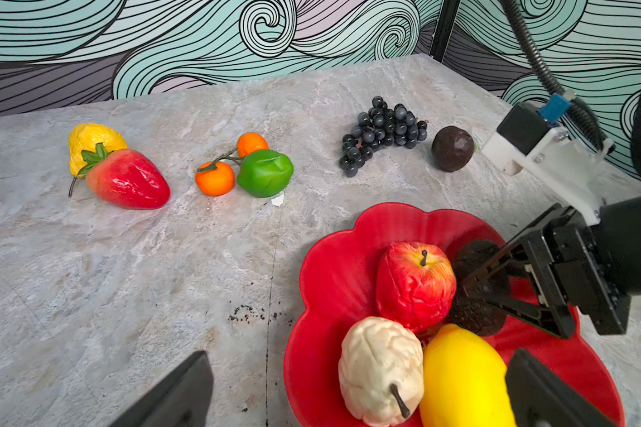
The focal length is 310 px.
If the aim is to nudge the dark fruit at [451, 142] so it ends up further from the strawberry at [125, 178], should the gripper contact the dark fruit at [451, 142] on its right or left side from the camera's perspective?
left

After a top-bottom mirror of this image, would the yellow fruit at [89, 133] sit in the right or left half?
left

If the arm was aimed at the yellow fruit at [89, 133] but stopped at the dark fruit at [451, 142], on which side of its target did it miss, right or left?
right

Holding the gripper still, which way must the strawberry at [125, 178] be shifted, right or left as the camera sees it, to end up at the gripper?
right

